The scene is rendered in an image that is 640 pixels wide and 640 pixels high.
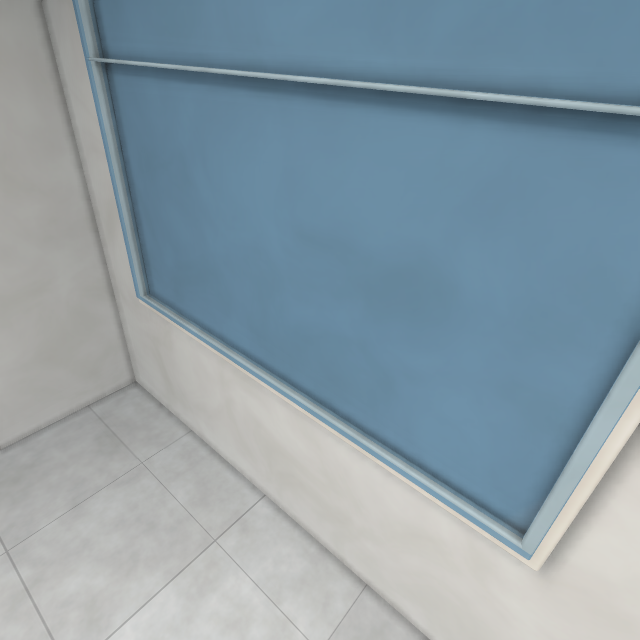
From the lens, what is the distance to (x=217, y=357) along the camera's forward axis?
1737 mm

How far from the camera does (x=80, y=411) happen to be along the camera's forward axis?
2.344 m

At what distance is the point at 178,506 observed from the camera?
6.185 feet

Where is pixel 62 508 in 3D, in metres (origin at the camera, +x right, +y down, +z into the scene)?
(-1.179, 0.863, 1.846)

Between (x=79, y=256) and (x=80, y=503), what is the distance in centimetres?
118.5

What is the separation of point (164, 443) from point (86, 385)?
60.2 cm

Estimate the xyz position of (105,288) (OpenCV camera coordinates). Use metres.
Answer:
(-1.167, -0.171, 2.193)

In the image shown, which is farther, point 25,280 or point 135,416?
point 135,416

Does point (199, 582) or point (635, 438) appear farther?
point (199, 582)

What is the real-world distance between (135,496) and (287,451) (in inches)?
33.19

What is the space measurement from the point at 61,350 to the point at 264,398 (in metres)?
1.275

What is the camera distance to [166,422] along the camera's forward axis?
231.0cm

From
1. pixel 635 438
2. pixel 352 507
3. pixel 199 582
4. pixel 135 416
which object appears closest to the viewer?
pixel 635 438

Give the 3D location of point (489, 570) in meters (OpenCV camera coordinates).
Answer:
(0.485, 0.717, 1.154)

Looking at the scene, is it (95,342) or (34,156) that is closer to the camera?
(34,156)

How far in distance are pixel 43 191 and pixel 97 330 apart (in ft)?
2.549

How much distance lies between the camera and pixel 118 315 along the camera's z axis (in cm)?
231.5

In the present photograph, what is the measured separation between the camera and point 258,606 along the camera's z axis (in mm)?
1559

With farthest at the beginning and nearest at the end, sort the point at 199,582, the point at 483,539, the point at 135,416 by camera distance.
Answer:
the point at 135,416, the point at 199,582, the point at 483,539

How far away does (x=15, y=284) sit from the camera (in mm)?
1856

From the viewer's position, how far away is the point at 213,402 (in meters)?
1.941

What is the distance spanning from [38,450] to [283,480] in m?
1.348

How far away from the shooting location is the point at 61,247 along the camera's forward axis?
6.383ft
